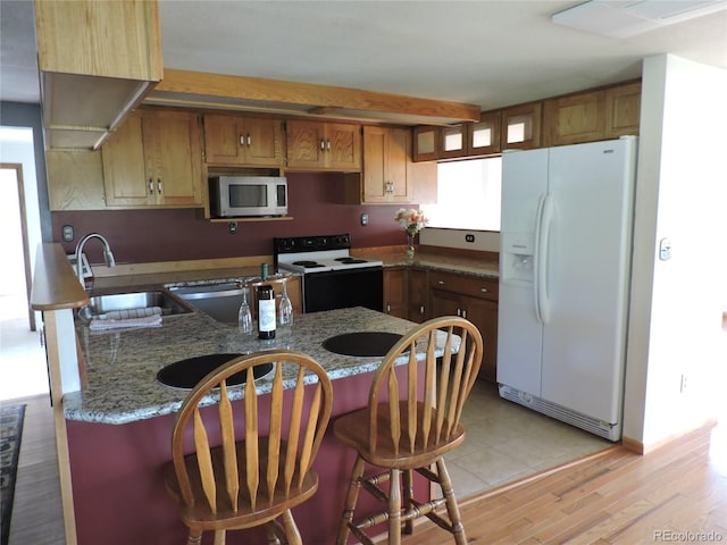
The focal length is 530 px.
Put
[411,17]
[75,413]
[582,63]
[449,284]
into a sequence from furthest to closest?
[449,284] → [582,63] → [411,17] → [75,413]

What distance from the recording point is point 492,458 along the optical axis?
296 cm

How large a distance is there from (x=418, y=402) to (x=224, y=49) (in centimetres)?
190

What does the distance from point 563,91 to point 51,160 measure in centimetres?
348

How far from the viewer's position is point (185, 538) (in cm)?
181

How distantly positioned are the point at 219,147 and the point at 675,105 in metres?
3.01

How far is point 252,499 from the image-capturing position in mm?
1432

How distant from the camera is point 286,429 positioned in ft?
6.38

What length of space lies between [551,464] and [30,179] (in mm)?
6391

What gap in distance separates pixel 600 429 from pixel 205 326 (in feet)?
7.81

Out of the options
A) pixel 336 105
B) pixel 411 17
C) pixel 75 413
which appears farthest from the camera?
pixel 336 105

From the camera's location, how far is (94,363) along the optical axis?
184 centimetres

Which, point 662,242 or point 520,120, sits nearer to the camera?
point 662,242

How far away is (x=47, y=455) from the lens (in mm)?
3145

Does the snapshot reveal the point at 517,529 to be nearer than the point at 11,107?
Yes

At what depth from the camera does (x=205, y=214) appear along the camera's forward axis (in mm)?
4059

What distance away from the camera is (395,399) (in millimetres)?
1672

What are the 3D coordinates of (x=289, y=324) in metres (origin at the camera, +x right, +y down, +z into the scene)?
(-0.33, 0.23, 2.34)

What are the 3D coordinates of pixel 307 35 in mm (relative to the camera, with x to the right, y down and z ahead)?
(-253, -1066, 2371)

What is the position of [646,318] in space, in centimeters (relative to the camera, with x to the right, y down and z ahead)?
(157, 26, 292)

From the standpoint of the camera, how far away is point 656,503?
98.8 inches

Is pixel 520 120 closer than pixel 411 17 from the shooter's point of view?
No

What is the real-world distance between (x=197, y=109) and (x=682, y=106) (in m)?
3.13
